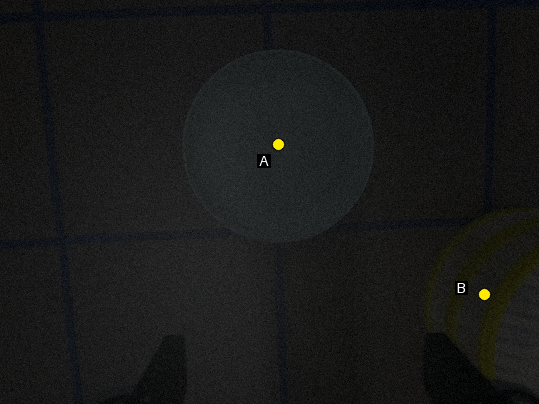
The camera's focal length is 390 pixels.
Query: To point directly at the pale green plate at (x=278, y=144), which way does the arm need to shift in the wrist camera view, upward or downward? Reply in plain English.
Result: Up, in the camera frame.
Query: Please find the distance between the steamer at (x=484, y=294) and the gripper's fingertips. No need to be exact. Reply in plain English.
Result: About 261mm straight-line.
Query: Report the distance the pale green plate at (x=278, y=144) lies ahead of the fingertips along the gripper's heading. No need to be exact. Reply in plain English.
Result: Approximately 278mm.
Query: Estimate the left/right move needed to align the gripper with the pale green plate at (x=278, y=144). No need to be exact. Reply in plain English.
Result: Just about 5mm to the left.
